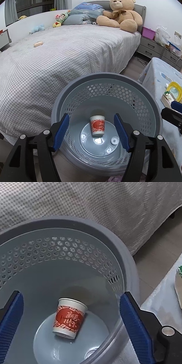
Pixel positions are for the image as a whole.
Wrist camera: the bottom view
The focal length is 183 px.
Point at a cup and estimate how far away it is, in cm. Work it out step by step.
Pixel: (69, 317)
Edge pixels: (55, 314), (82, 322)
Apparent span = √((82 - 55)² + (322 - 314)²) = 28 px
Physical span ≈ 6.3 cm
Distance from the camera = focal length · physical span / apparent span = 183 · 6.3 / 28 = 41.2 cm
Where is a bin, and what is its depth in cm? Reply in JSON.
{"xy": [0, 242], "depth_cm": 30.3}
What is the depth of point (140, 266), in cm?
71.4
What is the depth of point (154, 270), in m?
0.684
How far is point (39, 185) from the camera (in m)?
0.349
